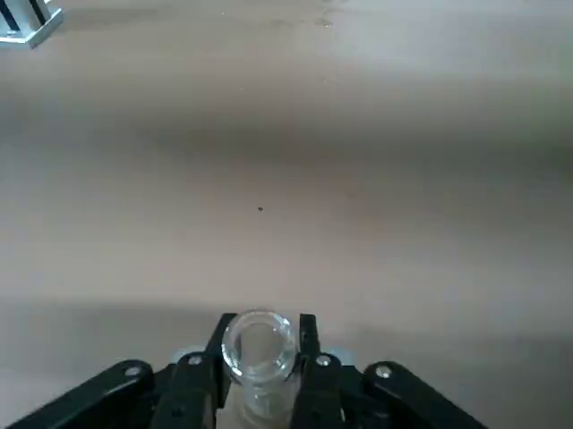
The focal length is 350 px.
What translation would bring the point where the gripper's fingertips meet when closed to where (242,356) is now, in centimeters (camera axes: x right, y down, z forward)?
(-0.8, -0.2, -3.4)

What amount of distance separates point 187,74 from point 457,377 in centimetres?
33.3

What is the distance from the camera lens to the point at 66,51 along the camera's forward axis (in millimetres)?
361

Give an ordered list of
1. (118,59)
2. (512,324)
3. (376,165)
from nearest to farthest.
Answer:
(512,324) → (376,165) → (118,59)

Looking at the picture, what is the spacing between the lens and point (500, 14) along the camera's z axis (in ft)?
1.46

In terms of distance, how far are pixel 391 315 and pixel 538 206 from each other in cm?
14.8

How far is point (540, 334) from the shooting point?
19.1 cm

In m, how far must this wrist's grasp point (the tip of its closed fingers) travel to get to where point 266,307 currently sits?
0.04

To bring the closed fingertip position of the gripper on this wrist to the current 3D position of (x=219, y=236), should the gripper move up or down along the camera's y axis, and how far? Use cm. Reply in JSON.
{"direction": "up", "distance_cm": 4.0}

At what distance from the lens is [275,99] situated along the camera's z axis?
318 mm

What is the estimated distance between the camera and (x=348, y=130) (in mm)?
294

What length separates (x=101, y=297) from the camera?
197 mm

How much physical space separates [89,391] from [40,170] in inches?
8.85

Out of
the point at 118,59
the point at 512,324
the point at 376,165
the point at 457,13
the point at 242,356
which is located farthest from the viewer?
the point at 457,13

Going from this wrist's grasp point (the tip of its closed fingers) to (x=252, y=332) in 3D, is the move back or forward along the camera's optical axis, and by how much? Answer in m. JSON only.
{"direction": "back", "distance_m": 0.029}

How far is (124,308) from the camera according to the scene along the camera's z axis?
0.19 metres

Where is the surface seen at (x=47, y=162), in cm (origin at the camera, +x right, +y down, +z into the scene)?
(-18.2, -4.4, 26.1)

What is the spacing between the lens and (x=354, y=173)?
26.3cm

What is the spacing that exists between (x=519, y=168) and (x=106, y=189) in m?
0.31

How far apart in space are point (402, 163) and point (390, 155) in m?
0.01

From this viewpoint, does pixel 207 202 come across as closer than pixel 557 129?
Yes

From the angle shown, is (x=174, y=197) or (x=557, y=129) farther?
(x=557, y=129)

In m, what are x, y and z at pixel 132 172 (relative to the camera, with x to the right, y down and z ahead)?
(-0.116, -0.035, 0.258)

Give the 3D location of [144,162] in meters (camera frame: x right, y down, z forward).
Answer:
(-0.109, -0.044, 0.264)

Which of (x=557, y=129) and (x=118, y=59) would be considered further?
(x=118, y=59)

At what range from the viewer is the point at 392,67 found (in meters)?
0.36

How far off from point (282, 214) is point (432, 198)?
109 millimetres
